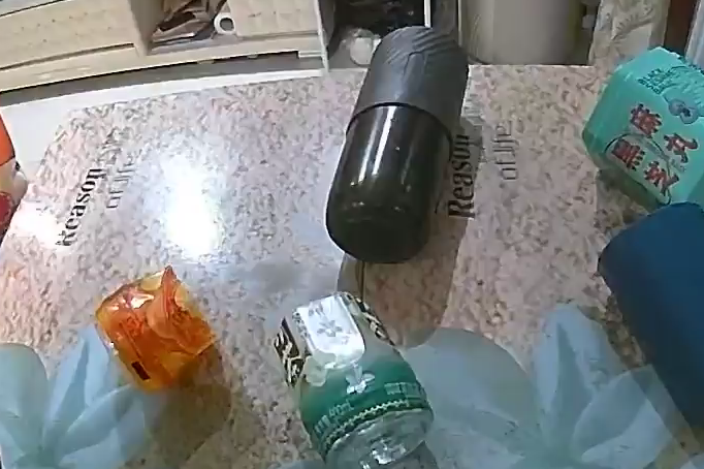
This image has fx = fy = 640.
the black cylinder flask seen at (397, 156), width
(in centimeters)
Close to 7.1 cm.

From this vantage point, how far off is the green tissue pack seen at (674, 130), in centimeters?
It's roughly 36.7 cm from the lens.

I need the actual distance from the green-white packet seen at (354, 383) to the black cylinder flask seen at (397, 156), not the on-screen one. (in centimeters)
Straight line: 15.7 cm.

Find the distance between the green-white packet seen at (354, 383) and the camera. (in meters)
I'd say 0.301 m.

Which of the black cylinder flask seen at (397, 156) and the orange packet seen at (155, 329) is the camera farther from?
The black cylinder flask, I'd say.

